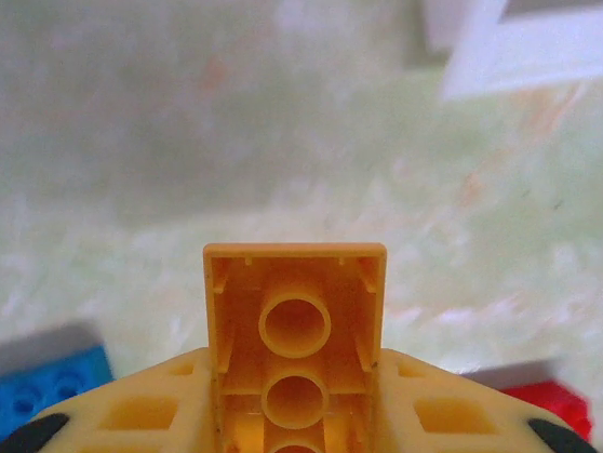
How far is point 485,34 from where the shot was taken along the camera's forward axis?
13.5cm

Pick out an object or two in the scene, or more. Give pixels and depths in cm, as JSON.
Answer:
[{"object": "white tray", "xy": [518, 40], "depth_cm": 14.3}]

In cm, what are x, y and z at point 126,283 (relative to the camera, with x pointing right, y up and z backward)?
(-7.3, -2.4, -17.5)

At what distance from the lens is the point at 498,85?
155 millimetres

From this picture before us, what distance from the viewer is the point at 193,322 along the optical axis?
18.0cm

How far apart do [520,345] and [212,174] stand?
161mm

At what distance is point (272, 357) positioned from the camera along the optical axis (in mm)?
87

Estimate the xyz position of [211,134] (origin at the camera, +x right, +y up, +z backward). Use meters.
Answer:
(-0.038, 0.038, -0.174)

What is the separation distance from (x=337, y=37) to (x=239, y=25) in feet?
0.136

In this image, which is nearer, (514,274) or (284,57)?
(284,57)

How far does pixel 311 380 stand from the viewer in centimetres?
8.4

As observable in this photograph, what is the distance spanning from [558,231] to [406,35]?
113 mm

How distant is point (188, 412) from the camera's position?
0.065m

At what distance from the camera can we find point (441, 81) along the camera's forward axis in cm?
18.5

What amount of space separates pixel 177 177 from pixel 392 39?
10.9cm

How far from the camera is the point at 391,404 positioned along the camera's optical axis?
0.068 meters
